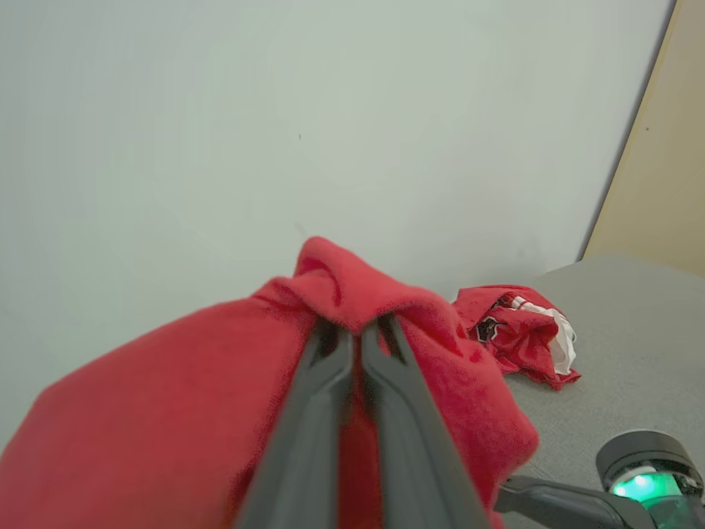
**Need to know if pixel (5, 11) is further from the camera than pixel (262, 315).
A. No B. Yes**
B. Yes

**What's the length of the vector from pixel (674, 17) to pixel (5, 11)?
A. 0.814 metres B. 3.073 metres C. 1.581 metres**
C. 1.581 metres

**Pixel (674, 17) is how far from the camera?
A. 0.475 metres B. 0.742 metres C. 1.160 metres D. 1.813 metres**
C. 1.160 metres

